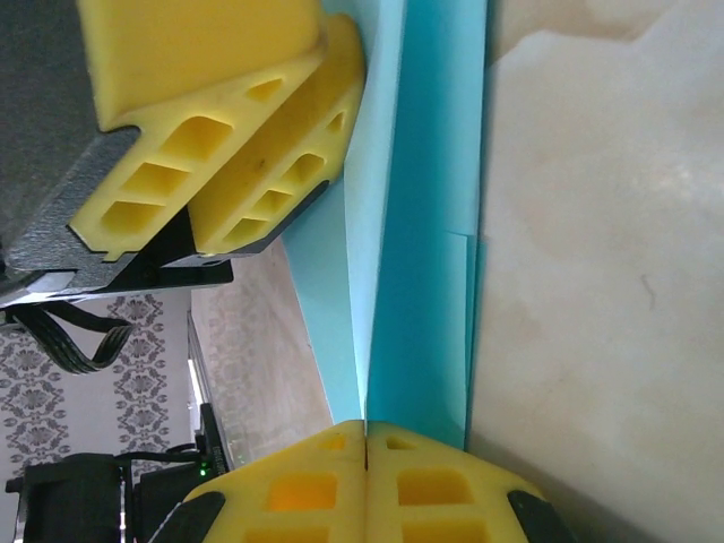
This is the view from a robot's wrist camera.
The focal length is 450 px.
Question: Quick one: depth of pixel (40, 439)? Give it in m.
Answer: From the lens, pixel (40, 439) is about 0.612 m away.

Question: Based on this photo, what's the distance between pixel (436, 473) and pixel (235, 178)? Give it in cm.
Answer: The distance separating pixel (436, 473) and pixel (235, 178) is roughly 7.3 cm.

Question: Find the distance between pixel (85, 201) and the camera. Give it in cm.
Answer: Pixel (85, 201) lies at roughly 7.4 cm from the camera.

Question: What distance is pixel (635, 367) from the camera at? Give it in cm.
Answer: Measured from the camera, pixel (635, 367) is 5.5 cm away.

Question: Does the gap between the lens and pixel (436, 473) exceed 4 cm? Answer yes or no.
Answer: yes

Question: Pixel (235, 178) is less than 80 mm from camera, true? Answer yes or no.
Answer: no

